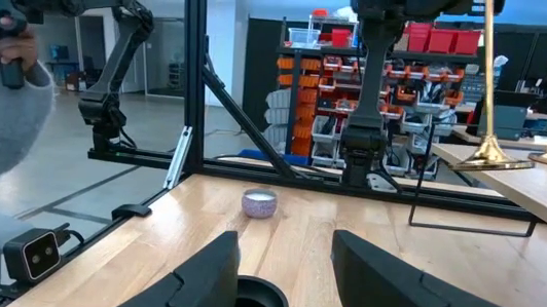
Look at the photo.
<question>lateral delta fingertips to the black cup at (256, 306)
I need it in cm.</question>
<answer>left 0.9 cm</answer>
<question>Tell me the distance between the camera and the black cup at (256, 306). I need it in cm.</question>
<answer>12.3 cm</answer>
<question>In the end effector frame, what up/down move lines me up with the black cup at (256, 306) in cm?</question>
<answer>down 2.9 cm</answer>
